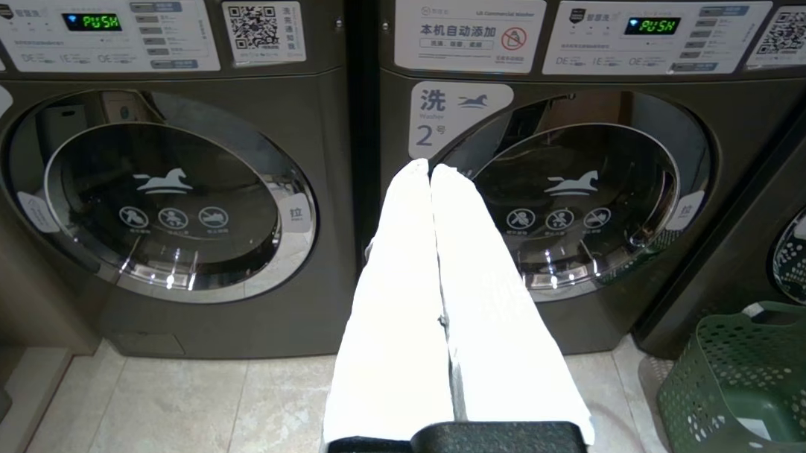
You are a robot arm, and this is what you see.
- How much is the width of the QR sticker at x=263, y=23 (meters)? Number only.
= 0.098
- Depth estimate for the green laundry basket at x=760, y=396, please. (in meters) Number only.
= 1.257
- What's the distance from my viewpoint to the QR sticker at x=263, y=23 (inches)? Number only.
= 25.7
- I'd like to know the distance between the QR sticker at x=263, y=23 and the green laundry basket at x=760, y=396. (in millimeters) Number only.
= 1479
